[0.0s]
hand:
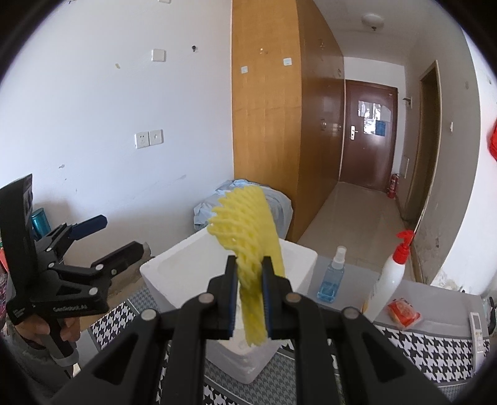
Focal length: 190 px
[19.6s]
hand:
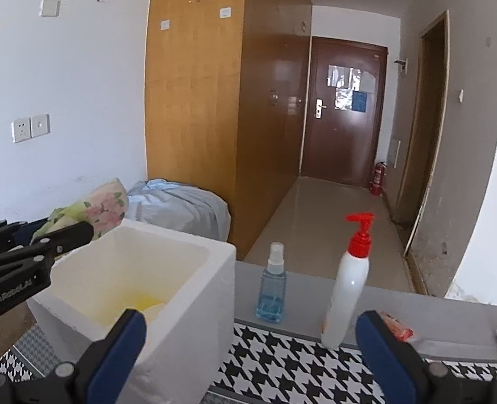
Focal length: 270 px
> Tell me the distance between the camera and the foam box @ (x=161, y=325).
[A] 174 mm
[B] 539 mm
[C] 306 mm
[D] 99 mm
A
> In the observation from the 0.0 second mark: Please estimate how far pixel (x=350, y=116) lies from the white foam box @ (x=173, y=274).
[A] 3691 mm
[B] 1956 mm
A
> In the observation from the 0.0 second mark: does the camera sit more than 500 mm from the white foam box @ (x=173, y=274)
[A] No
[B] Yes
A
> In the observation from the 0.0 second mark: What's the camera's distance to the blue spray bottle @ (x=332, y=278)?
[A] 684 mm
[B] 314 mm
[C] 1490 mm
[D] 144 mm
B
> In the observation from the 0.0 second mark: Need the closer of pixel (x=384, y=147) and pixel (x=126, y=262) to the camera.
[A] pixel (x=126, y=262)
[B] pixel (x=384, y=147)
A
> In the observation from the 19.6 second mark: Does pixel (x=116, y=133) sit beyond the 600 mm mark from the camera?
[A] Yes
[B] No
A
